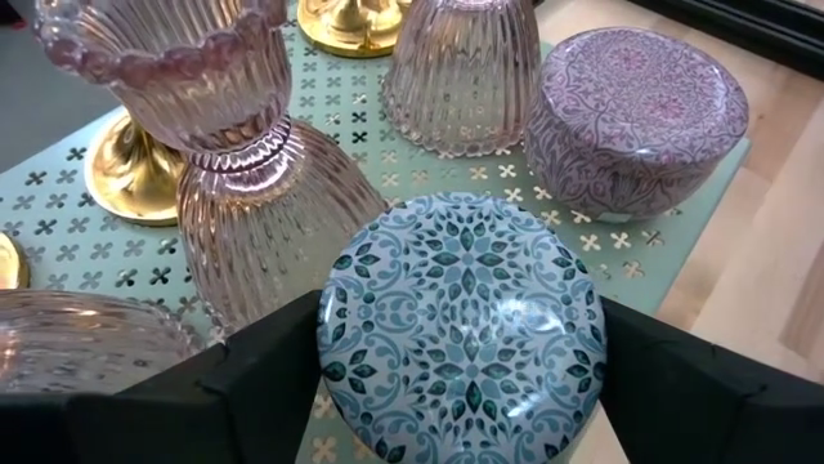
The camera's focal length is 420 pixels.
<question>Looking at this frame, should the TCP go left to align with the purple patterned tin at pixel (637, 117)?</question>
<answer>No</answer>
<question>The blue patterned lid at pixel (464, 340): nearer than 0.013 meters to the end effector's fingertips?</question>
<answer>No</answer>
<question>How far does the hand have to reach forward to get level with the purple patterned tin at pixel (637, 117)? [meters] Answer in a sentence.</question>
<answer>Ignoring sideways offset, the purple patterned tin at pixel (637, 117) is ahead of the fingertips along the tool axis by 0.023 meters.</answer>
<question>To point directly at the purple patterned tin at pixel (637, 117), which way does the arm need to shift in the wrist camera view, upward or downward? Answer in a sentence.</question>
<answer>For the fingers to point right at the purple patterned tin at pixel (637, 117), the wrist-cam view says move up.</answer>
